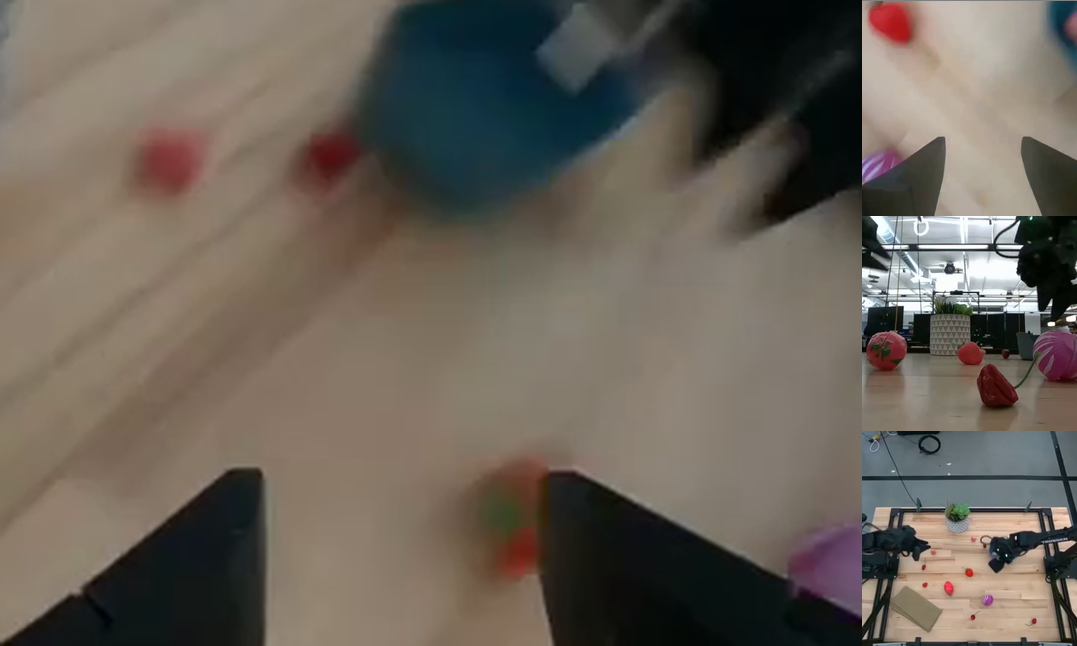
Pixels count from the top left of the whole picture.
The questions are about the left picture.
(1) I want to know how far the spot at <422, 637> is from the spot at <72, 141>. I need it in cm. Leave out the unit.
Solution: 23.7
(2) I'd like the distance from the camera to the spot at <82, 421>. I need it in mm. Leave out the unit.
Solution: 318
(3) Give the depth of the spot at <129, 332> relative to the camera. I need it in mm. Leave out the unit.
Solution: 347
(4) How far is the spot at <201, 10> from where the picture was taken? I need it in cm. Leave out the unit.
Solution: 46.3
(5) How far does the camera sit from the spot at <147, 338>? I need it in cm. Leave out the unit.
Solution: 35.0
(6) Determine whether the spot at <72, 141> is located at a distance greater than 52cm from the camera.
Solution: No.
